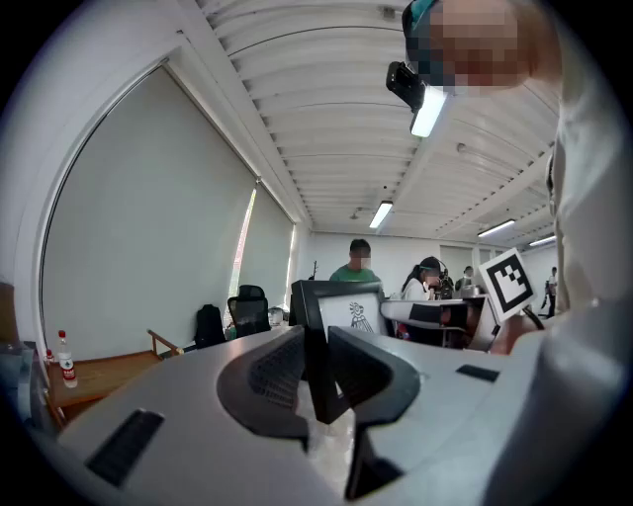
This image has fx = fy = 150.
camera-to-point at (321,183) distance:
2.58 m
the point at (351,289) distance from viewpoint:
0.15 m
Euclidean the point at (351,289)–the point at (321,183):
2.76 m
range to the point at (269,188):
2.29 m
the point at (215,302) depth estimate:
1.44 m
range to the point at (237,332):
1.30 m
